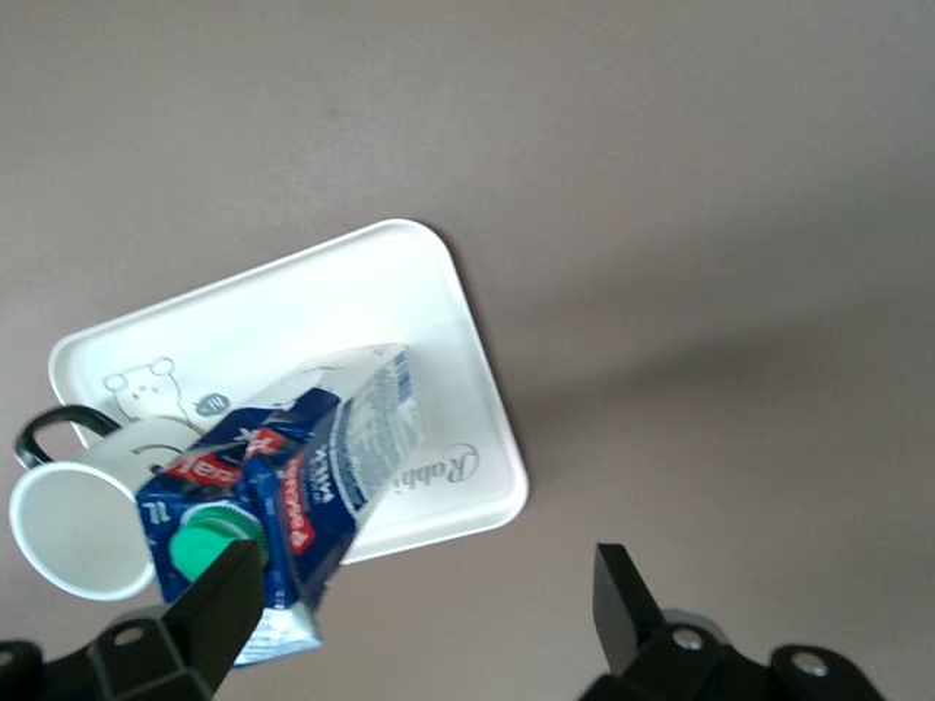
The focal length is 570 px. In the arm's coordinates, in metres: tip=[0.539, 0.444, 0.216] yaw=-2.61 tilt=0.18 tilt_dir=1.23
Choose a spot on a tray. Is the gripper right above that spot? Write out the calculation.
Tray: at (183, 358)
Where the gripper would land: (496, 368)
Offset right in the image ≈ -0.221 m
Offset up in the image ≈ 0.003 m
Image right, in the arm's axes = (cos(yaw), sin(yaw)) = (cos(-2.61), sin(-2.61)) = (-0.862, -0.507)
Image up, in the arm's axes = (-sin(yaw), cos(yaw)) = (0.507, -0.862)
Move = offset right × image right + offset up × image up = -0.221 × (-0.862, -0.507) + 0.003 × (0.507, -0.862) = (0.192, 0.109) m
New position = tip + move = (0.539, 0.444) + (0.192, 0.109) = (0.731, 0.553) m
Length of the move = √(0.192² + 0.109²) = 0.221 m
Lined up (within 0.02 m)? 0.221 ≥ 0.02, so no
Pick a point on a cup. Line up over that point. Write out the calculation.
Cup: at (76, 526)
Where the gripper would land: (496, 368)
Offset right in the image ≈ -0.274 m
Offset up in the image ≈ -0.097 m
Image right, in the arm's axes = (cos(yaw), sin(yaw)) = (cos(-2.61), sin(-2.61)) = (-0.862, -0.507)
Image up, in the arm's axes = (-sin(yaw), cos(yaw)) = (0.507, -0.862)
Move = offset right × image right + offset up × image up = -0.274 × (-0.862, -0.507) + (-0.097) × (0.507, -0.862) = (0.187, 0.223) m
New position = tip + move = (0.539, 0.444) + (0.187, 0.223) = (0.726, 0.667) m
Length of the move = √(0.187² + 0.223²) = 0.291 m
Lined up already (within 0.02 m)? 0.291 ≥ 0.02, so no
